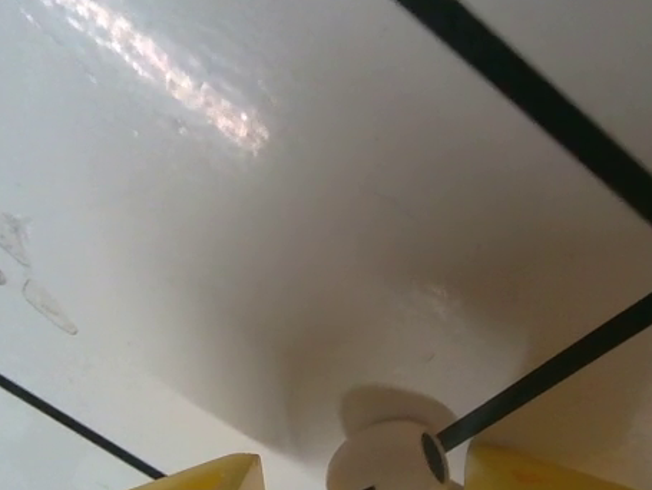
Find the distance between the loose earbud at [386, 476] and the camera. Round it.
Answer:
8 cm
What's the z-distance of the point at [559, 414] from the camera? Round it.
Answer:
8 cm
So how far away from us is the point at [113, 250] in this picture? Round it.
Answer:
8 cm
How far does the camera sit from the point at [29, 113]? Round it.
Answer:
7 cm
Any idea how far the point at [555, 305] is from the loose earbud at [386, 476]? Round it.
Answer:
4 cm
Depth estimate for the point at [555, 305], please. Round it.
Answer:
7 cm
Depth reading at the point at [248, 109]? Round it.
Answer:
7 cm
Relative to the point at [507, 86], how far back does the point at [50, 397] sit? Round it.
Answer:
5 cm
